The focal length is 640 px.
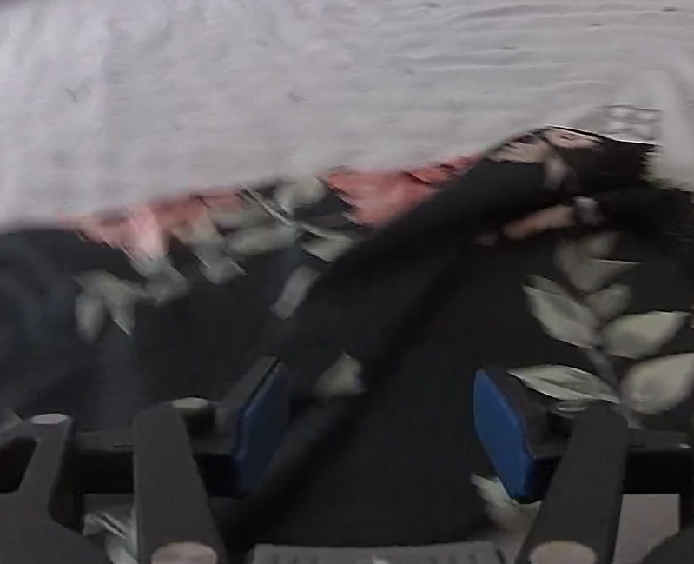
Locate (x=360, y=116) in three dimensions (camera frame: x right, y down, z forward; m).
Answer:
(0.008, -0.102, 0.391)

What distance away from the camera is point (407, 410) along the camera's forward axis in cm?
20.4

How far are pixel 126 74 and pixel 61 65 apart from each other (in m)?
0.118

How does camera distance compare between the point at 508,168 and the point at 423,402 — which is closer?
the point at 423,402

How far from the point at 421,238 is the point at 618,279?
0.259 ft

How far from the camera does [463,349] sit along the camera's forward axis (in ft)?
0.722

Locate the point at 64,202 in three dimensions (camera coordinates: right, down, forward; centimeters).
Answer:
(-16.7, -4.4, 35.7)

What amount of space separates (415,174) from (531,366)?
142 mm

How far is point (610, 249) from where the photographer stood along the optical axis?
9.72 inches

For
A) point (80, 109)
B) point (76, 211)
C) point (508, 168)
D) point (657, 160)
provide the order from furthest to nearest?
point (80, 109) > point (76, 211) > point (657, 160) > point (508, 168)

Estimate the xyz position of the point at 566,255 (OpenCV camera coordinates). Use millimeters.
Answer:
(87, -10, 249)

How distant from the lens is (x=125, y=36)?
63.1 cm

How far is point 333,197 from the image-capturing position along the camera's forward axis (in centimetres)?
31.5

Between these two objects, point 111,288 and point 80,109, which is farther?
point 80,109

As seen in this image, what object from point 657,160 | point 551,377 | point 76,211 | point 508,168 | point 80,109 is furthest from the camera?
point 80,109

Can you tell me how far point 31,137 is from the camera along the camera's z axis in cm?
45.0

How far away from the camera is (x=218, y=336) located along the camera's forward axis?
0.808ft

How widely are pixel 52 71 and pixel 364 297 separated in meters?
0.499

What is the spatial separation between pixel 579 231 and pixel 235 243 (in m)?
0.150

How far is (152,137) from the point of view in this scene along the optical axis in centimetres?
41.3

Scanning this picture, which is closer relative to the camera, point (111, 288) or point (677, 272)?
point (677, 272)

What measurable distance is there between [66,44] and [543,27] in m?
0.517

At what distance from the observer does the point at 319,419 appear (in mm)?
203
